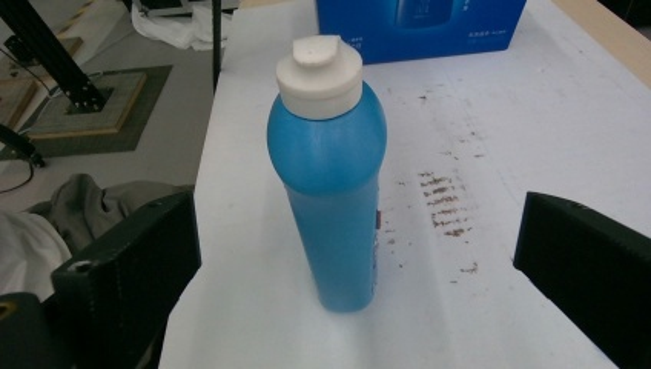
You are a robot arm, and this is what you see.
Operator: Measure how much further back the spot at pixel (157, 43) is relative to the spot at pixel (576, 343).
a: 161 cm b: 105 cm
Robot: a: 161 cm
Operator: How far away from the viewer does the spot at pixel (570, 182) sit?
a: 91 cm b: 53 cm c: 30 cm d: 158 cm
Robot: c: 30 cm
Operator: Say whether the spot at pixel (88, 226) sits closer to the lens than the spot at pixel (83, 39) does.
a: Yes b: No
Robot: a: Yes
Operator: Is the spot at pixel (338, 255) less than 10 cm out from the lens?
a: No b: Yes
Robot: a: No
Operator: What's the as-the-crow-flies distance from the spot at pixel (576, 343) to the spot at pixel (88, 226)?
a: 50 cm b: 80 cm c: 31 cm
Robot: a: 50 cm
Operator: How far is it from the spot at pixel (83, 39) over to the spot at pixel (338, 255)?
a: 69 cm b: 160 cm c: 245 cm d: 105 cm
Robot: c: 245 cm
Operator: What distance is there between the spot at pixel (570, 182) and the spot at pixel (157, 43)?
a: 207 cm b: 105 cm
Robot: a: 207 cm
